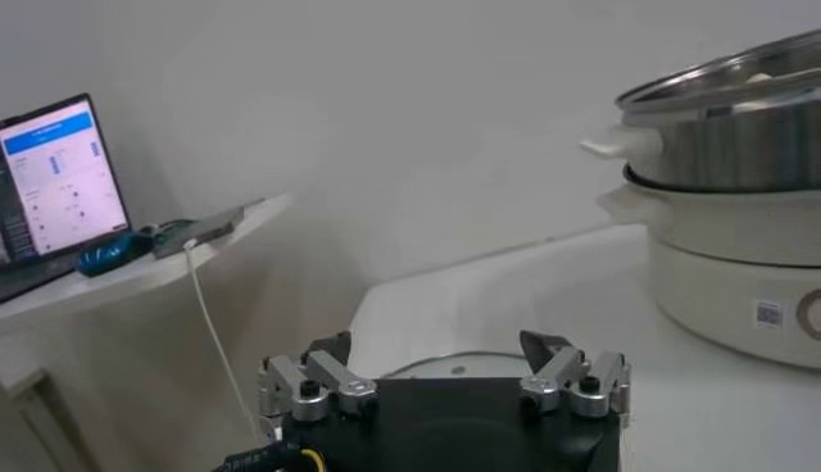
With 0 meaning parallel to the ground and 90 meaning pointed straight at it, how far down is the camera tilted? approximately 15 deg
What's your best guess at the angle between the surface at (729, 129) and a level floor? approximately 86 deg
